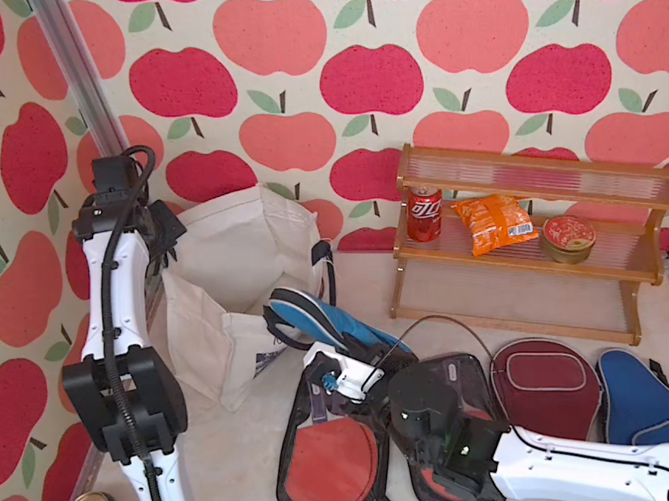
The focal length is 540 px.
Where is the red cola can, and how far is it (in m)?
(424, 203), 0.964 m
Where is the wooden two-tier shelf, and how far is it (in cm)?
(508, 213), 101.4 cm
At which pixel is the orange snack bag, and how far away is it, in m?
(492, 223), 1.005 m
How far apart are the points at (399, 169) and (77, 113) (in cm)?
58.0
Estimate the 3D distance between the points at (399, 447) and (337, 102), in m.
0.665
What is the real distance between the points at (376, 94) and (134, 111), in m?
0.447
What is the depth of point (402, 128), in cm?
104.4
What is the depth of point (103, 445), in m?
0.589
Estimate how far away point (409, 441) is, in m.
0.586
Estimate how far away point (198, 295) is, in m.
0.857
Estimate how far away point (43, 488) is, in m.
0.849
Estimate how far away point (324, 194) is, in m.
1.151
